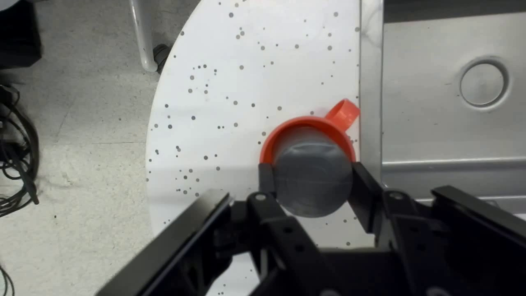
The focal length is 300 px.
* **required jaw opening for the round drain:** 0.037 meters
